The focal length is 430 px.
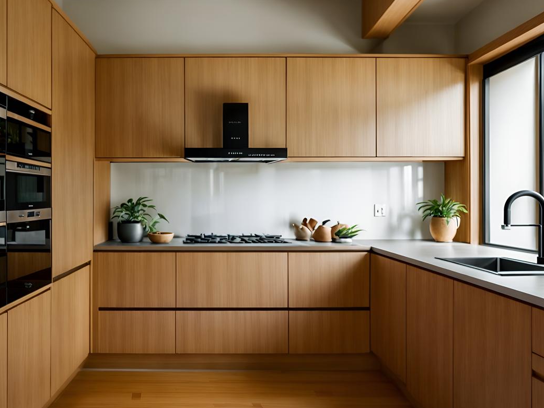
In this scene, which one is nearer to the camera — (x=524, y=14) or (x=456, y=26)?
(x=524, y=14)

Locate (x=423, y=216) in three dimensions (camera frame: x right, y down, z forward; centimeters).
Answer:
(122, 10, 349)

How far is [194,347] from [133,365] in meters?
0.47

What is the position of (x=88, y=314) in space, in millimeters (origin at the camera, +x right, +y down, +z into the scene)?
(-1234, 741, 2819)

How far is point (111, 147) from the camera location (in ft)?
9.90

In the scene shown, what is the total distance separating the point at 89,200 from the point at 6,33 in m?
1.33

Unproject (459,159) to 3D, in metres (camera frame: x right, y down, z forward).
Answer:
(1.40, -0.34, 3.25)

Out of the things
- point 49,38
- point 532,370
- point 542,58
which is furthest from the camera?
point 542,58

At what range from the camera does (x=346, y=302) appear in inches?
117

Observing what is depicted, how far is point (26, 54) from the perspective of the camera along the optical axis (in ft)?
6.34

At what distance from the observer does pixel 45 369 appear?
85.7 inches

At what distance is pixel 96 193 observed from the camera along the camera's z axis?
3.02 m

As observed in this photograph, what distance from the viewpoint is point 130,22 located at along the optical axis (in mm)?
3331

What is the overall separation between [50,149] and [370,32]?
7.97 ft

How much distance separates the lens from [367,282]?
298cm

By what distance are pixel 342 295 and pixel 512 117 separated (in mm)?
1678

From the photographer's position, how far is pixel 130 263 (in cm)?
290

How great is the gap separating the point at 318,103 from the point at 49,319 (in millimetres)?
2214

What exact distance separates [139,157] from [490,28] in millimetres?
2684

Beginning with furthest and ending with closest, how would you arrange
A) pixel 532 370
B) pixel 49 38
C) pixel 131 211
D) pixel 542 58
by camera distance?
pixel 131 211
pixel 542 58
pixel 49 38
pixel 532 370

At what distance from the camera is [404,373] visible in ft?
8.22

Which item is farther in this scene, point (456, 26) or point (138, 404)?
point (456, 26)

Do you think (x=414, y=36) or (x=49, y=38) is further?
(x=414, y=36)
